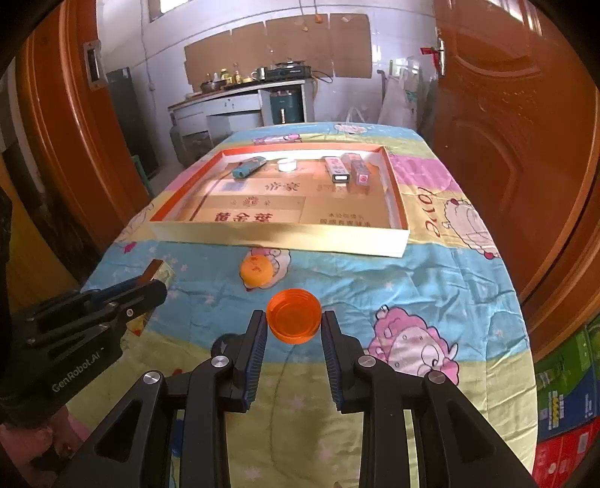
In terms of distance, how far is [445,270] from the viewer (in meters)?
0.191

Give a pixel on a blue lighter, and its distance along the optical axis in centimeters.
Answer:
[248, 168], 35.0 centimeters

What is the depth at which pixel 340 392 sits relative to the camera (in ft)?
0.225

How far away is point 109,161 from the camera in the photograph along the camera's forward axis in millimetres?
257

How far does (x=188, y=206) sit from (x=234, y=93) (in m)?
1.608

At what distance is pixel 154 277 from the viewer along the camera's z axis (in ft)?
0.490

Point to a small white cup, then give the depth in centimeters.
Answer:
[286, 164], 35.0 centimeters

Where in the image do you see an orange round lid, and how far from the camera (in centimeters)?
(294,315), 12.5 centimeters

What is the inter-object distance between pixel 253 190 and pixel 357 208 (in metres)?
0.144

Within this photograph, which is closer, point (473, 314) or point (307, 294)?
point (307, 294)

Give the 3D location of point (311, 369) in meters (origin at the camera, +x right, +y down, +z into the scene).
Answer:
(0.011, 0.078, 0.148)

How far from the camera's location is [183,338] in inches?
6.87

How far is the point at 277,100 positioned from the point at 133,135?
175.6 cm

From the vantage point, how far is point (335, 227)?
0.656 ft

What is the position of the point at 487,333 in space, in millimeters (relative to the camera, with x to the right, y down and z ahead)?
(164, 65, 140)

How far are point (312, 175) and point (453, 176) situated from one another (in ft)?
2.379

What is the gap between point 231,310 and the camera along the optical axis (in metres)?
0.190

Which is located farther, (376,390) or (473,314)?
(473,314)

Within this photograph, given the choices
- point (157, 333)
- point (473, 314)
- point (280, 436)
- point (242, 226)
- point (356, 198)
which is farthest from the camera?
point (356, 198)

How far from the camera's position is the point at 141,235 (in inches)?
11.32
